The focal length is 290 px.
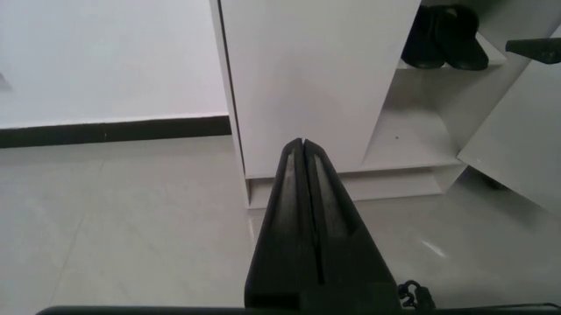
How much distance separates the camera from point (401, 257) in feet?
1.78

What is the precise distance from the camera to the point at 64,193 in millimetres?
601

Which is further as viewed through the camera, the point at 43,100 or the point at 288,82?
the point at 43,100

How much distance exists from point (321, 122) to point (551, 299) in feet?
1.75

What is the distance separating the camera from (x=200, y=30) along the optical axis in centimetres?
51.1

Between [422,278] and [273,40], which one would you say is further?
[422,278]

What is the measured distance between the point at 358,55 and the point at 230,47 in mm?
148

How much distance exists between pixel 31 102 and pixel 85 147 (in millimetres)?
134

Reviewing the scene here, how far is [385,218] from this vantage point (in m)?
0.59

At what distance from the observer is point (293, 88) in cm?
36.1

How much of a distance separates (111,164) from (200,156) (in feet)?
0.65

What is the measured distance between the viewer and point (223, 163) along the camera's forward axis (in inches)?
25.71

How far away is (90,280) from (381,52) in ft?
1.95

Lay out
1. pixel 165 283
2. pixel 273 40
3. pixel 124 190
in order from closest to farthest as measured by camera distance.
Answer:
pixel 273 40 → pixel 165 283 → pixel 124 190

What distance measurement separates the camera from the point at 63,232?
556 millimetres

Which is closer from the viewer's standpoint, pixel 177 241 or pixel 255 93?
pixel 255 93

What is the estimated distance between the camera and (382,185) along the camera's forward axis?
62.2 cm

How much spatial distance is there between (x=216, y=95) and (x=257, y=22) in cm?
34.3

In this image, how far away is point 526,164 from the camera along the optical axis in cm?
43.8

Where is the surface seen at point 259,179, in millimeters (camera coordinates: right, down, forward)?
(-40, 40, 601)

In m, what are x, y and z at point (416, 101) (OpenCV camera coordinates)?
(0.286, -0.122, 0.588)

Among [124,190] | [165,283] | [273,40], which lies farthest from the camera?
[124,190]

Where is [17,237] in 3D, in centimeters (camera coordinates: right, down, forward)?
(-50.7, 14.9, 55.0)
